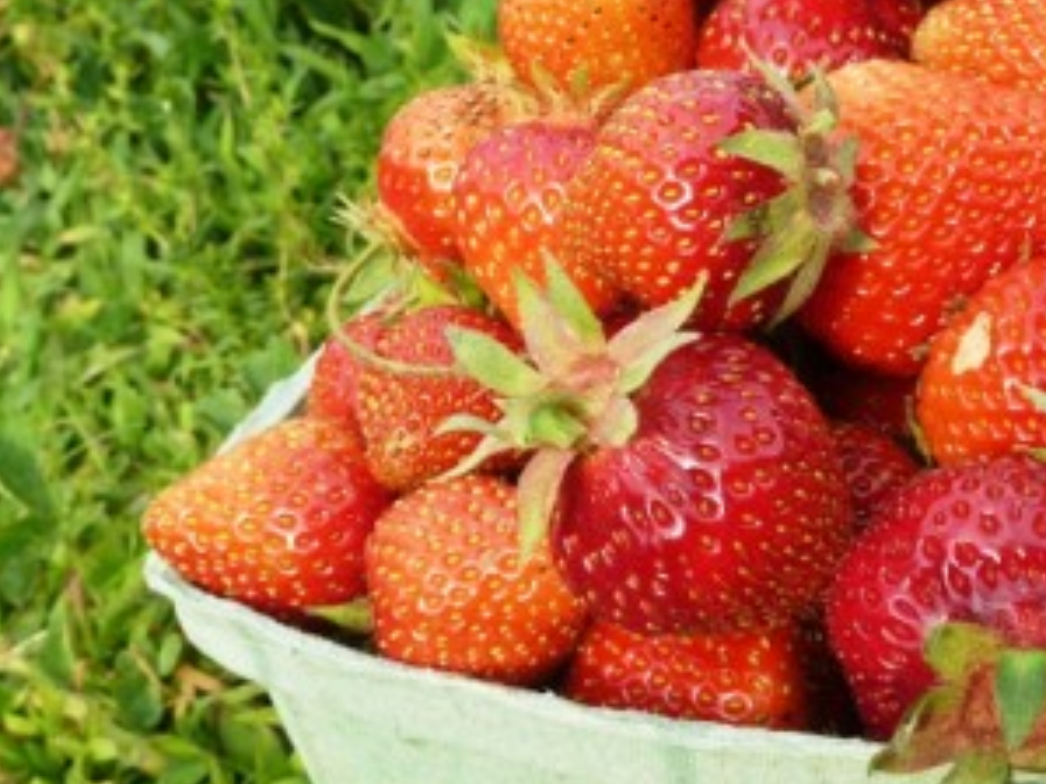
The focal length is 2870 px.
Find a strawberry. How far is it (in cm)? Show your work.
Pixel: (669, 467)
Edges: (460, 341), (820, 593)
Span in the image = sqrt((820 - 460)**2 + (593 - 341)**2) = 439 px
True span ~ 4.4 cm
Distance from the camera = focal length * true span / span in the image = 2870 * 4.4 / 439 = 28.8 cm
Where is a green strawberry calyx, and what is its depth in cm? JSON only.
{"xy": [1040, 722], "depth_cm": 27.5}
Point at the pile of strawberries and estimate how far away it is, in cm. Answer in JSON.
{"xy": [883, 313], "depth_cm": 31.3}
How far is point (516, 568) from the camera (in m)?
0.31
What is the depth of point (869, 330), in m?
0.32
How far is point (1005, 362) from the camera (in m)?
0.30
